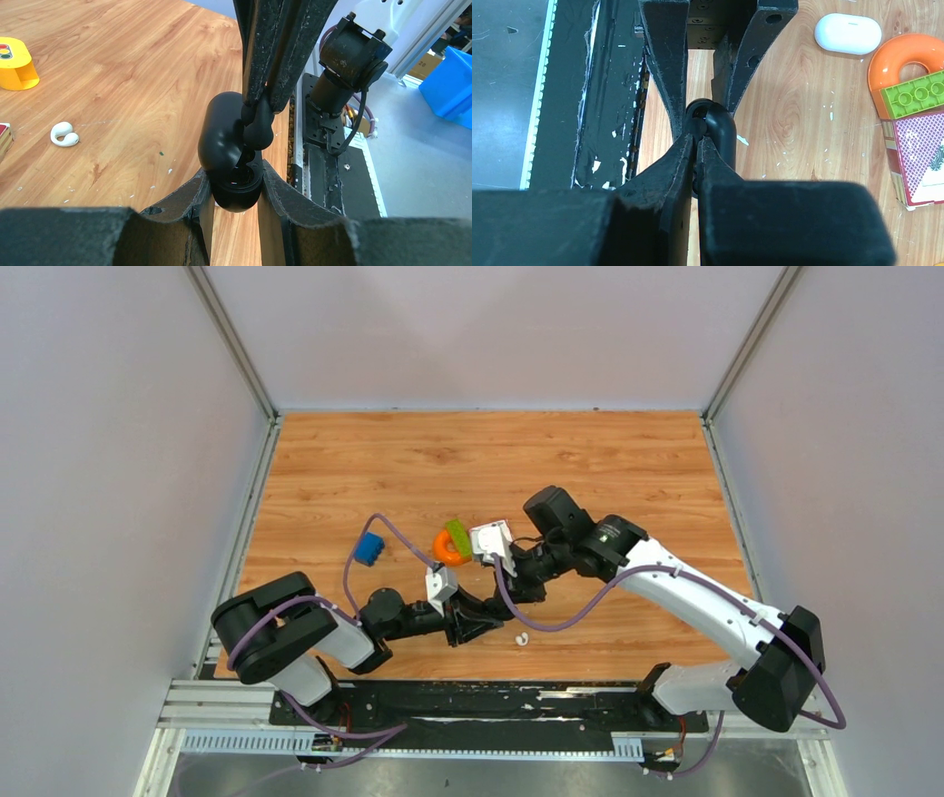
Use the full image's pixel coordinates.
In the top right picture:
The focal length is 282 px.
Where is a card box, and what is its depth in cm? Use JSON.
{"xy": [933, 157], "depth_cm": 28.0}
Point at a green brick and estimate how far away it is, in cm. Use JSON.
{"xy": [936, 89], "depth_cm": 27.8}
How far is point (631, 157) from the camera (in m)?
0.330
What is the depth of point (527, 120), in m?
0.340
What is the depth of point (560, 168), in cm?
33.4
